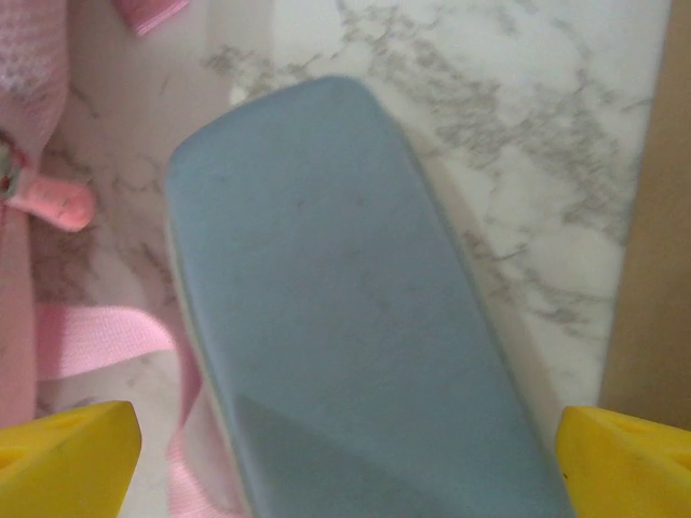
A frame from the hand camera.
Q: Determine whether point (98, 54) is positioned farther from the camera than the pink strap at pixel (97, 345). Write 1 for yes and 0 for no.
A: 1
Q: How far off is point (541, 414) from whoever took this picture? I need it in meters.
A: 0.139 meters
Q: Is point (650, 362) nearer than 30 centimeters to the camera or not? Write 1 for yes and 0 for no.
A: 1
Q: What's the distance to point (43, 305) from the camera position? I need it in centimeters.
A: 15.4 centimeters
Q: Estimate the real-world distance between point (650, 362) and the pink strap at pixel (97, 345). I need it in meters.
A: 0.176 meters
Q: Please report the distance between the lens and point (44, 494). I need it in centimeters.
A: 6.7 centimeters
